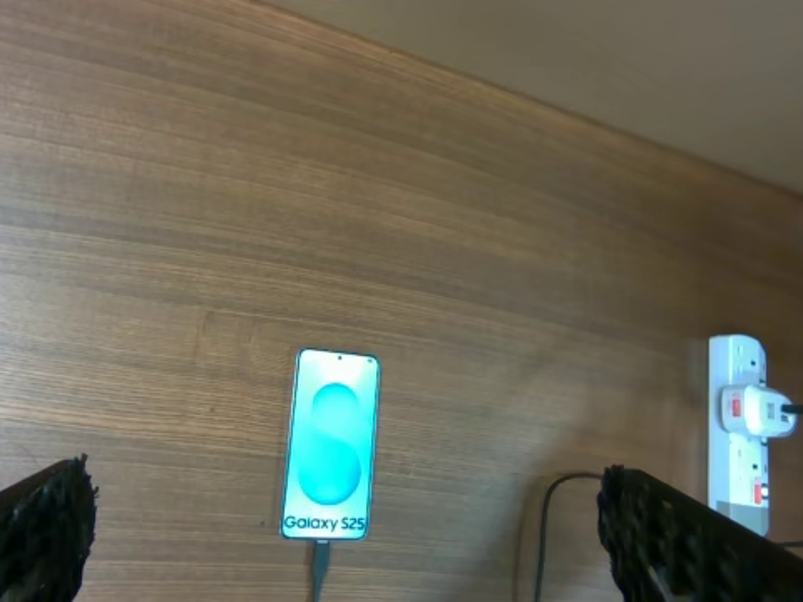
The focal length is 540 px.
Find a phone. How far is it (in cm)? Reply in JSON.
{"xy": [335, 377], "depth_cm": 44.1}
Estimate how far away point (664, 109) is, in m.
0.564
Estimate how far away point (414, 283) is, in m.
0.489
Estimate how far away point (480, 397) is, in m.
0.490
